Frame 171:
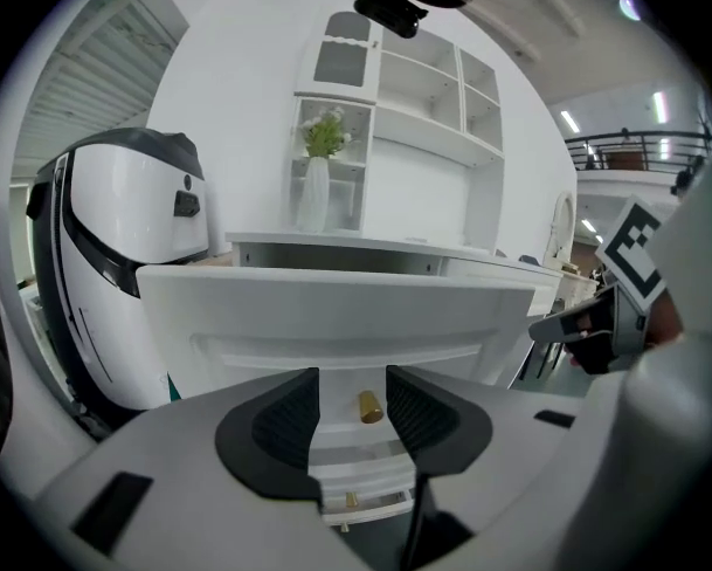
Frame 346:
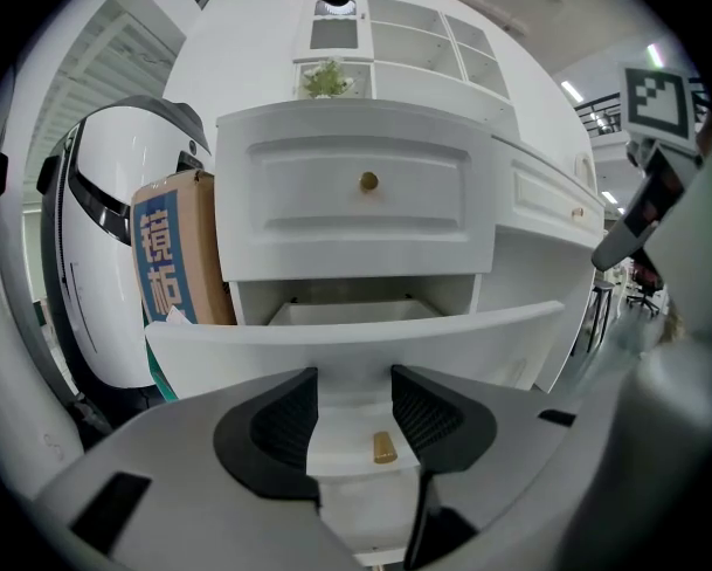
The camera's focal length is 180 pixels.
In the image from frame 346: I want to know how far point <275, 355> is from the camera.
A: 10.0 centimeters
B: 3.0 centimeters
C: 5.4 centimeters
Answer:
A: 10.0 centimeters
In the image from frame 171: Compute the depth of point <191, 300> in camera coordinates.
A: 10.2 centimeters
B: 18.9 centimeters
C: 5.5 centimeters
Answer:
A: 10.2 centimeters
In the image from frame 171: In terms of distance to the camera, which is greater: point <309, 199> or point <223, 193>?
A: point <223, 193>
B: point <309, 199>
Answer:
A: point <223, 193>
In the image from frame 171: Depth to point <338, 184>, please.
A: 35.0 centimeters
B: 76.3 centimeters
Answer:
B: 76.3 centimeters
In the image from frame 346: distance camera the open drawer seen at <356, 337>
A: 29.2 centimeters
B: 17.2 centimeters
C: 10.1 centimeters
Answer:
C: 10.1 centimeters
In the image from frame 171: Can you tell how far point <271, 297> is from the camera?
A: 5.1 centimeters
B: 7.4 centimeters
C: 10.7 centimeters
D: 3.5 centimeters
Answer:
C: 10.7 centimeters
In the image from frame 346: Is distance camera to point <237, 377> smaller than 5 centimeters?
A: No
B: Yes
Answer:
A: No
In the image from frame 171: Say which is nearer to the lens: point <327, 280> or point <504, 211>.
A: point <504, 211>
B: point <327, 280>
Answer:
B: point <327, 280>
